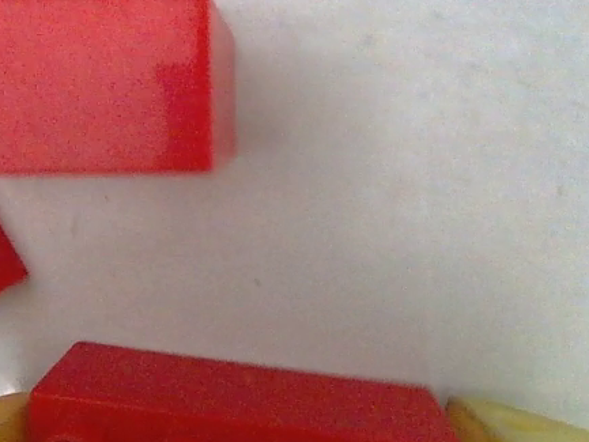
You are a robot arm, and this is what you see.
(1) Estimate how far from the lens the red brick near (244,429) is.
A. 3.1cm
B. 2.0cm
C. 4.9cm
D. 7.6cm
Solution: D
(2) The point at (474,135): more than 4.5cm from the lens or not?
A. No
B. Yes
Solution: B
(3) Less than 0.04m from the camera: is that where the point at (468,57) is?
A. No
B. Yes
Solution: A
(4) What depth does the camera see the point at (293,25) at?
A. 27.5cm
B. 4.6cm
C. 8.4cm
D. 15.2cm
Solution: C
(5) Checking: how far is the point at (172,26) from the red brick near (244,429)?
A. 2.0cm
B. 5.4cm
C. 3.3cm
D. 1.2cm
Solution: B
